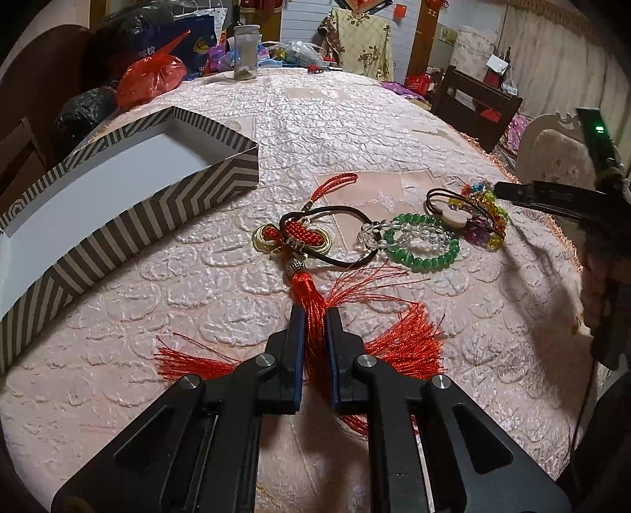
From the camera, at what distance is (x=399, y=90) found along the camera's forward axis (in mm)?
1944

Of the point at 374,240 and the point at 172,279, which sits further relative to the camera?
the point at 374,240

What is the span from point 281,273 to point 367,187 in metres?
0.12

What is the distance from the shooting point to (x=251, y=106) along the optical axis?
1.146 ft

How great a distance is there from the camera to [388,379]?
0.222 feet

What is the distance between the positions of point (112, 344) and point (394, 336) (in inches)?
6.57

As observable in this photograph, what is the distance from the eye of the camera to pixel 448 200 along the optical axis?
214 mm

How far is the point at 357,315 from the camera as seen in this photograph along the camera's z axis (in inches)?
5.22

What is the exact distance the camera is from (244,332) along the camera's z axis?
12.1 centimetres

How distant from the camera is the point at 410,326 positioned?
0.13 m

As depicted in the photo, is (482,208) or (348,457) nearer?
(348,457)

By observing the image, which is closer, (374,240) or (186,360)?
(186,360)

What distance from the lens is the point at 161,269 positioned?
13.9 cm

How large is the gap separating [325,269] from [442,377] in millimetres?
98

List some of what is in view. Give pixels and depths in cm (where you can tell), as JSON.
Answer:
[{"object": "black hair tie", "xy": [355, 258]}, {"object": "striped box", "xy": [157, 205], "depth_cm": 13.5}, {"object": "clear bead bracelet", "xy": [370, 236]}, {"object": "green bead bracelet", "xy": [421, 245]}, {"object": "Chinese knot ornament", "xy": [292, 236], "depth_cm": 15.4}, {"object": "red plastic bag", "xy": [152, 77]}]

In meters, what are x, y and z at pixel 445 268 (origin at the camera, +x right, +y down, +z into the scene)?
(0.099, 0.007, 0.161)

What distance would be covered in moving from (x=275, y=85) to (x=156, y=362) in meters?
0.60

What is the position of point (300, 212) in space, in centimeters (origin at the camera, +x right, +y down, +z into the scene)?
(-0.8, -3.3, 17.6)
